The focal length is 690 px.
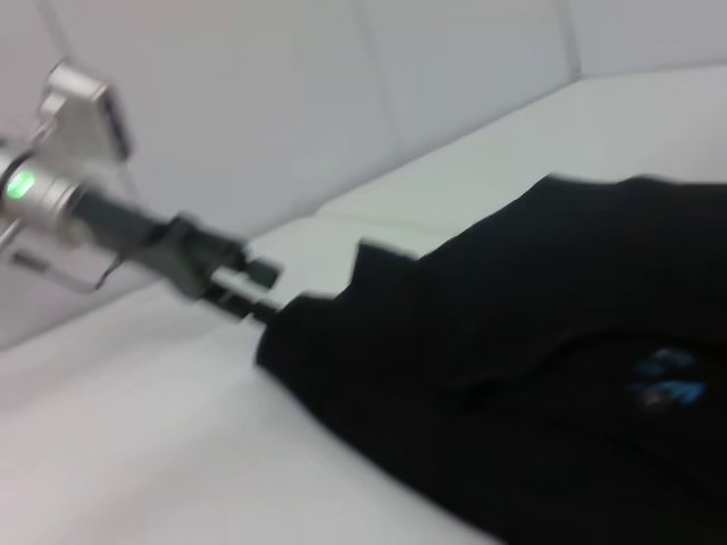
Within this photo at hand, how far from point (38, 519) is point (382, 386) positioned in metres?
0.228

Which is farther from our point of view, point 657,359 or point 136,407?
point 136,407

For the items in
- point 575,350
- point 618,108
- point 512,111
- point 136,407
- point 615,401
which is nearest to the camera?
point 615,401

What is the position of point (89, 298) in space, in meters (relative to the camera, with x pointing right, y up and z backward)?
(-0.326, -0.028, -0.802)

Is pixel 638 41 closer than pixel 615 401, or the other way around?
pixel 615 401

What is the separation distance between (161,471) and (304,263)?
13.14 inches

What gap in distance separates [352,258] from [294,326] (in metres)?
0.168

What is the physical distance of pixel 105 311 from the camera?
0.787 m

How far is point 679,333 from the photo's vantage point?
40.8cm

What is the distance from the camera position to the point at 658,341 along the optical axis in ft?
1.335

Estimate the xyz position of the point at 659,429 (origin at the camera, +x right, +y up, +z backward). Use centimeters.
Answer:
(14.0, -7.5, -33.6)

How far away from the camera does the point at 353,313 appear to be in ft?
1.845

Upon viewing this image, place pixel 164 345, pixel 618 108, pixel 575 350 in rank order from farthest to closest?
1. pixel 618 108
2. pixel 164 345
3. pixel 575 350

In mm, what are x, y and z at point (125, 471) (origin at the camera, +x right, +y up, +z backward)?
(-160, -129, -453)

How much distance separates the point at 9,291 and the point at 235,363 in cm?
35.0

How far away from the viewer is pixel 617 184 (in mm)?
677

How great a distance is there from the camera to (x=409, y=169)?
0.994 m

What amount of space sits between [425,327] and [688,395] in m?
0.199

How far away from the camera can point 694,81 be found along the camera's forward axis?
0.978 m

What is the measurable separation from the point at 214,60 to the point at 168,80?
0.207 ft

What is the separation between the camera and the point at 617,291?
47.8 cm

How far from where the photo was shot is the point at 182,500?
15.88 inches
